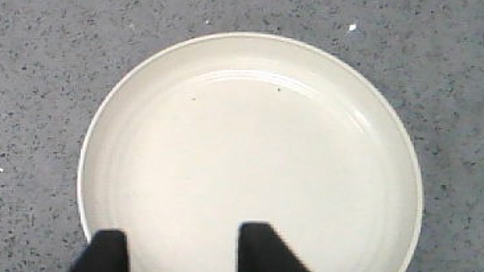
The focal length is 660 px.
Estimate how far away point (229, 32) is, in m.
0.451
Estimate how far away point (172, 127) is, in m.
0.406
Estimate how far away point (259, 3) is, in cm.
46.4
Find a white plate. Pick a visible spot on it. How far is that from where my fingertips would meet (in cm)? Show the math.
Where the fingertips would meet: pixel (181, 268), depth ≈ 12.0 cm
White plate: pixel (236, 127), depth ≈ 40.7 cm
Forward = object depth − fingertip depth = 40.7 − 12.0 = 28.7 cm
Right of the fingertips ≈ 3.5 cm
Down from the fingertips ≈ -1.6 cm
Straight-line distance = √(forward² + right² + down²) = √(28.7² + 3.5² + (-1.6)²) = 29.0 cm
